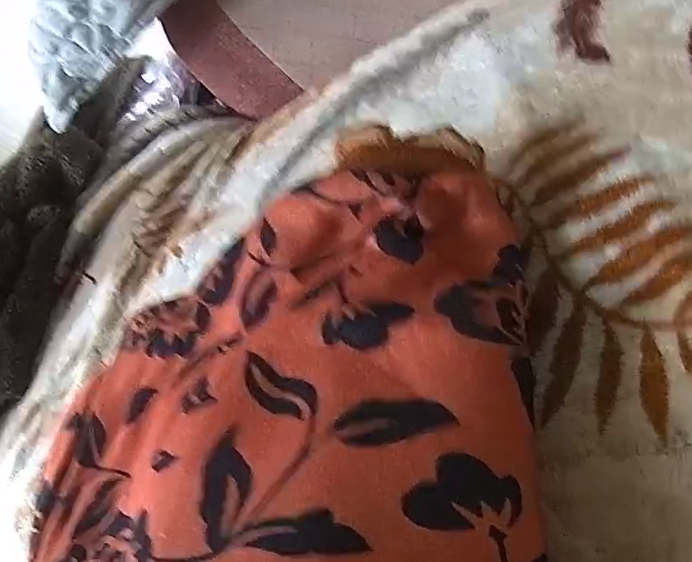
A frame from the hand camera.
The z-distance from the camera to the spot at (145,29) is 45.4 centimetres.
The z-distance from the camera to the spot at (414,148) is 21.3 centimetres.
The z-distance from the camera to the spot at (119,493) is 20.2 centimetres.
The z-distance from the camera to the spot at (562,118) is 24.8 centimetres.
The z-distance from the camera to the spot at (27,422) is 44.5 centimetres.
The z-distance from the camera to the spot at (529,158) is 24.5 centimetres.
